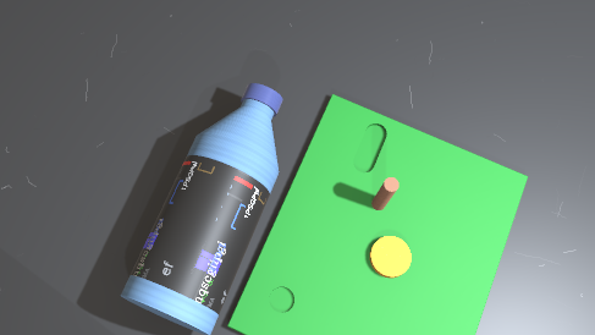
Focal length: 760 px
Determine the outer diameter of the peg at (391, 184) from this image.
1.1 centimeters.
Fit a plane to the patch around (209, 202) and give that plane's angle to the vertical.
89 degrees.
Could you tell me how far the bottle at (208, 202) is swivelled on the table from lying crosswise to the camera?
68 degrees.
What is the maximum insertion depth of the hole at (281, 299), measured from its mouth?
0.3 centimeters.
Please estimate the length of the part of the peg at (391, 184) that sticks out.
5.8 centimeters.
